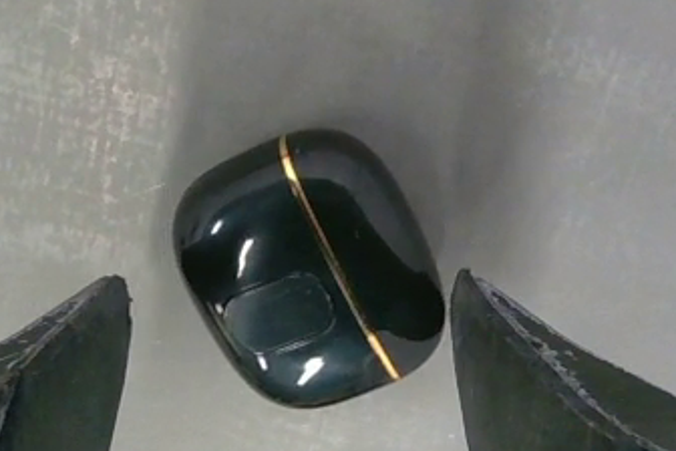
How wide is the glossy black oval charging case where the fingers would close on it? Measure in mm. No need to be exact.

41 mm or so.

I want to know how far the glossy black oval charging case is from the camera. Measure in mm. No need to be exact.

135 mm, roughly.

